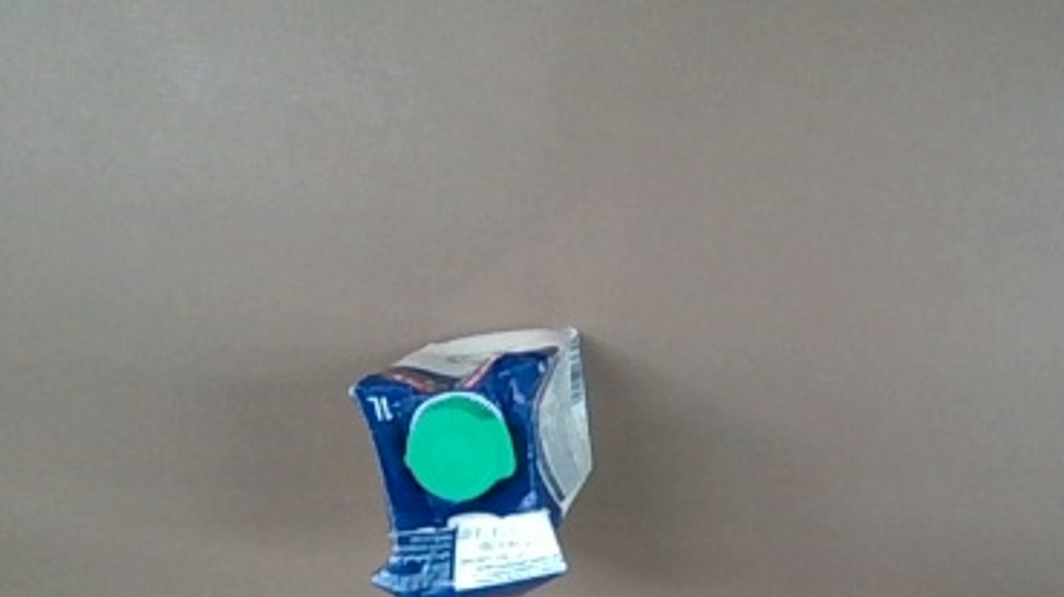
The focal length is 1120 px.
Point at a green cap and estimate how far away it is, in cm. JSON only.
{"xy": [459, 445], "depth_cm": 34.9}
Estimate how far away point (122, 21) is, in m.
0.516
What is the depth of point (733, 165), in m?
0.524
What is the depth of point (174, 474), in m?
0.552
